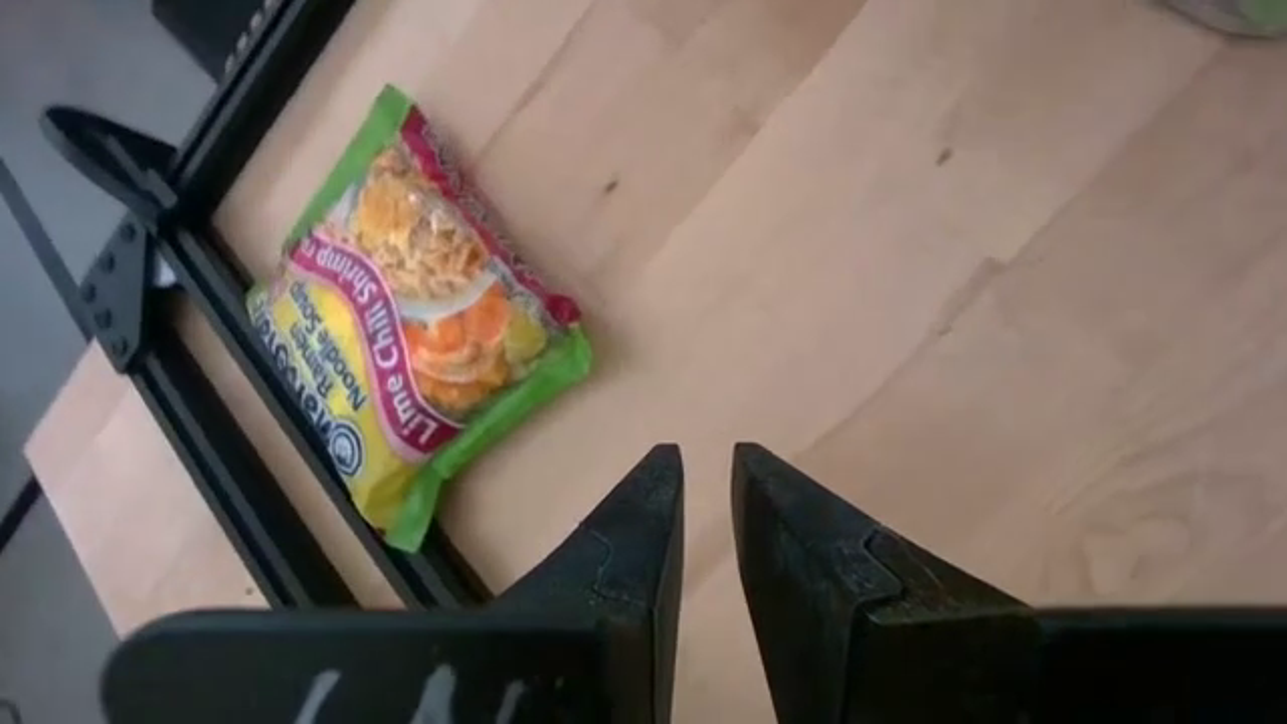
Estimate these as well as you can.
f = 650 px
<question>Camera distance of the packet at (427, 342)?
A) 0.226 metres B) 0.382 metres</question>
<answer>A</answer>
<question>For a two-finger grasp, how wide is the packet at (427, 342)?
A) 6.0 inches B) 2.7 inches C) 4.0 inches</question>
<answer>C</answer>
